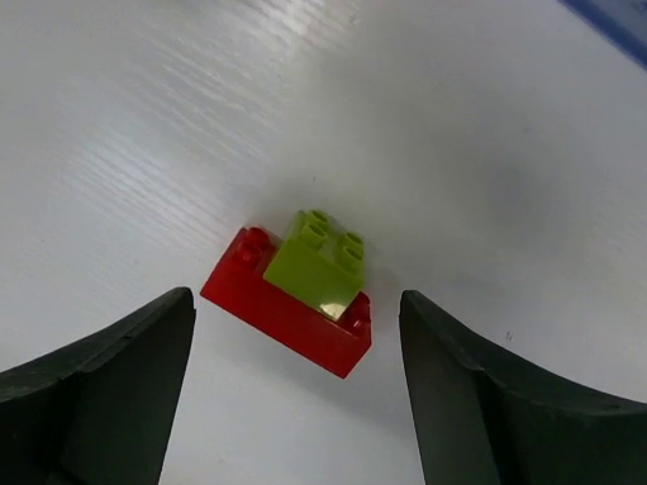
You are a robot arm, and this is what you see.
The white table seen at <87, 89> and the surface at <23, 391> are 6 inches apart.
Comparing the white table seen at <87, 89> and the surface at <220, 455>, the smaller distance from the camera belongs to the white table seen at <87, 89>.
The distance from the camera to the small yellow-green lego seen at <318, 264> is 7 inches.
The surface at <248, 334> sits 9 inches from the camera.
Measured from the camera, the farther of the surface at <390, 157> and the surface at <448, 436> is the surface at <390, 157>.
